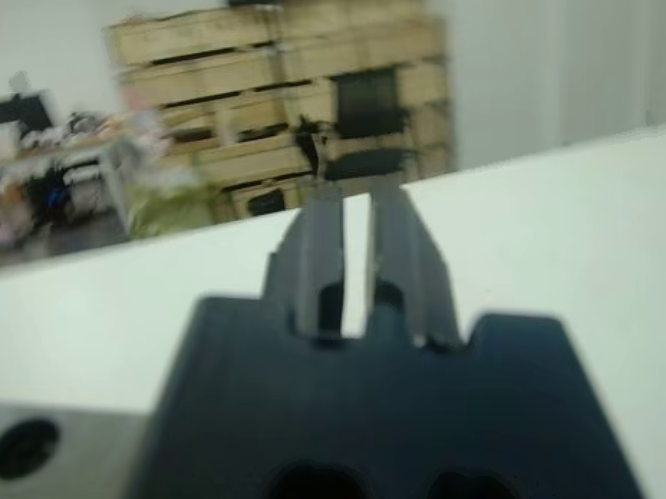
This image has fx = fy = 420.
Please report the distance between the lens and the spot at <201, 155>. [centimeters] Number only.
271
Can you tell how far the spot at <181, 157> is from the camera (centimeters)? Number only.
275
What distance separates the spot at <541, 69> from the camera (centimeters)? Number only.
243
I'm checking: the spot at <221, 98> further than 600 centimetres from the camera? Answer yes or no.
No
Can you tell how far the spot at <201, 129> is from the camera (centimeters)? Number only.
290
how far is it the spot at <15, 7> to the spot at <221, 98>
[centimeters] Number only.
170
How far is the spot at <15, 7> from where the picture was taken (centimeters)? Number only.
301
The spot at <73, 20> is how far from the camera (centimeters)? Number only.
303
